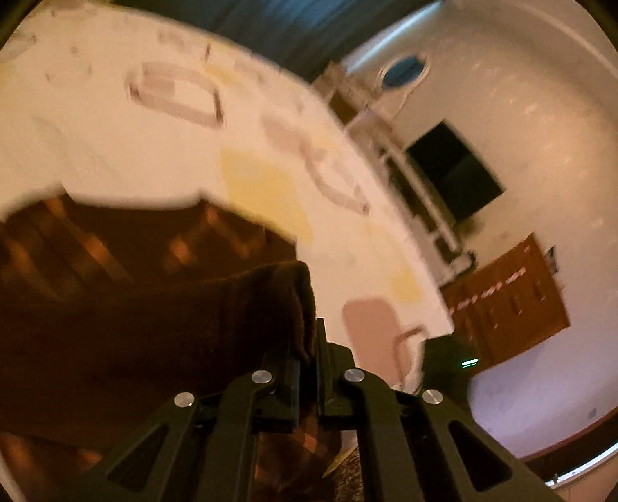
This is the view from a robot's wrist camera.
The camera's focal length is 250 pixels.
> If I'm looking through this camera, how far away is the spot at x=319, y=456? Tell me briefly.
Estimated at 196 mm.
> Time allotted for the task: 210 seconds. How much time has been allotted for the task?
The task has been allotted 210 seconds.
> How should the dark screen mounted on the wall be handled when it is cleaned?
It should be wiped gently with a soft, dry cloth, without pressing on the screen.
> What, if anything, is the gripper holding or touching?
A dark brown cloth
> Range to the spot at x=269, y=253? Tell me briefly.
Roughly 324 mm.
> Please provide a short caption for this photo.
A robotic gripper handling fabric in a room
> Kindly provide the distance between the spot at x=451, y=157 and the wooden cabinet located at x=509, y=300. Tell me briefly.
Best guess: 1189 mm.
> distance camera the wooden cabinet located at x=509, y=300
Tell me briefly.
1110 mm.
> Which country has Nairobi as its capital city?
Kenya
